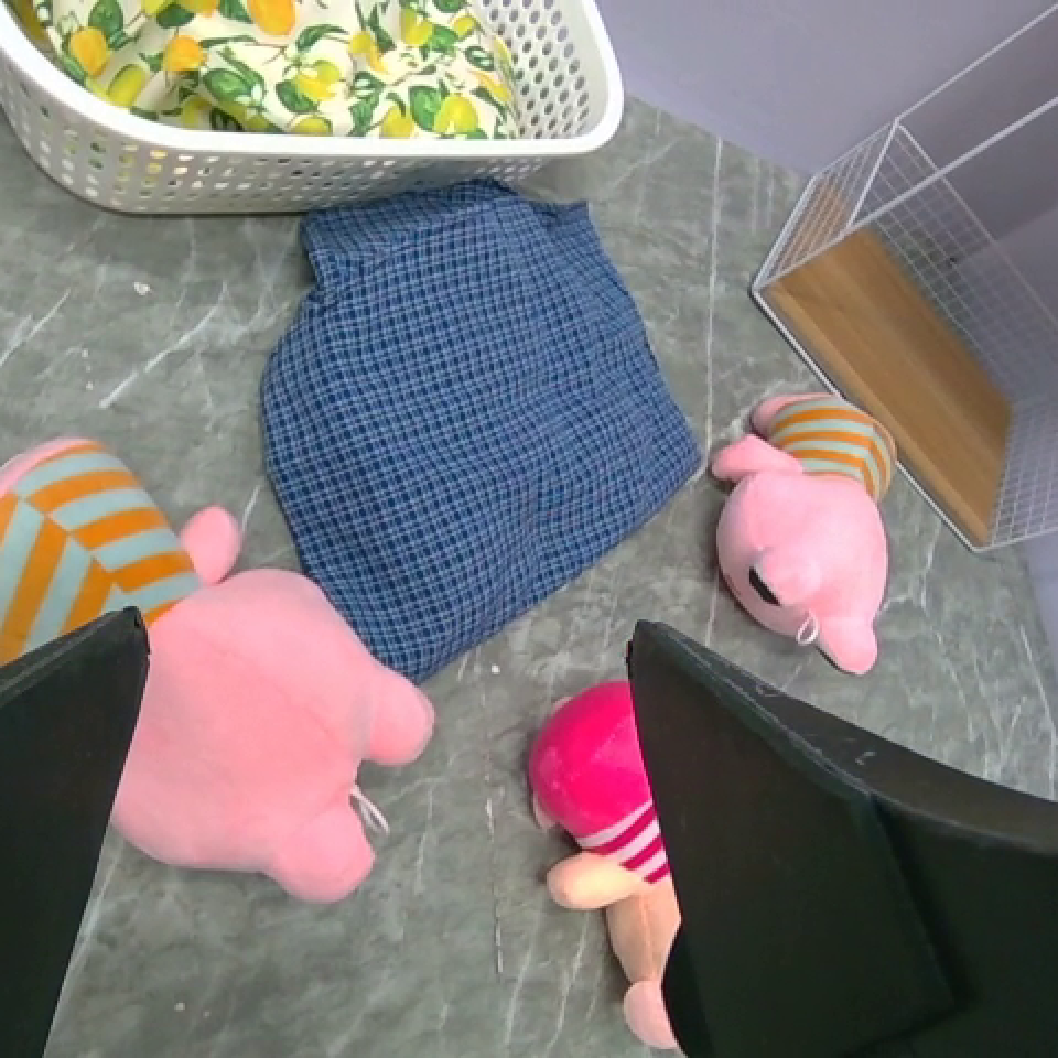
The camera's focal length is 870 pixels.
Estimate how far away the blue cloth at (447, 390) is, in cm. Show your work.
True size ~ 22.8 cm
Edge pixels: (364, 205), (542, 599)
Size in pixels = sqrt((542 - 364)**2 + (599 - 205)**2) = 432 px
Depth = focal length * true size / size in pixels = 870 * 22.8 / 432 = 45.9 cm
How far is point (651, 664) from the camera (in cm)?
13.4
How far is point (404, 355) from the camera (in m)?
0.412
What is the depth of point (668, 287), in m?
0.613
